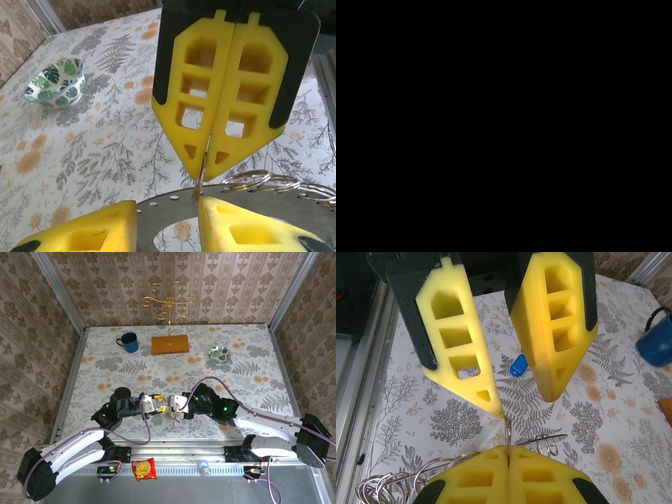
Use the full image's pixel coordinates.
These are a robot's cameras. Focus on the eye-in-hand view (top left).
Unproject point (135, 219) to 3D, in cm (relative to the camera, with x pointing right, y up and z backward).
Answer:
(-1.1, -3.3, -9.0)

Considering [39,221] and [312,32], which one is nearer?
[312,32]

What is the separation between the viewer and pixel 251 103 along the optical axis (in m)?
0.091

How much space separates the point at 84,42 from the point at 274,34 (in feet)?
2.210

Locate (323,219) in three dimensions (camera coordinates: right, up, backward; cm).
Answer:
(7.9, -4.7, -13.1)

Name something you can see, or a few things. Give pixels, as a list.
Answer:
- flat grey keyring (310, 205)

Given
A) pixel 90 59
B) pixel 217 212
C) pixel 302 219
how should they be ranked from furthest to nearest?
pixel 90 59
pixel 302 219
pixel 217 212

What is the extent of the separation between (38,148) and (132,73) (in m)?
0.215

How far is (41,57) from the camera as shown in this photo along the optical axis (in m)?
0.700

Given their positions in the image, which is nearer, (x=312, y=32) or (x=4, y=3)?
(x=312, y=32)

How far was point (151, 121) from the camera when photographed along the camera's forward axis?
1.248 feet

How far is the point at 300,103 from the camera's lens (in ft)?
1.041

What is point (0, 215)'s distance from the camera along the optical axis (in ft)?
1.159

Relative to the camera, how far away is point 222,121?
3.72 inches

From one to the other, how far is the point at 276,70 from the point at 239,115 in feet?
0.065

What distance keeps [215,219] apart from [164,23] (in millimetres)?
67

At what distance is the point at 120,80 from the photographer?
48.6 cm

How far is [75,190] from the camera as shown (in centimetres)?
34.1
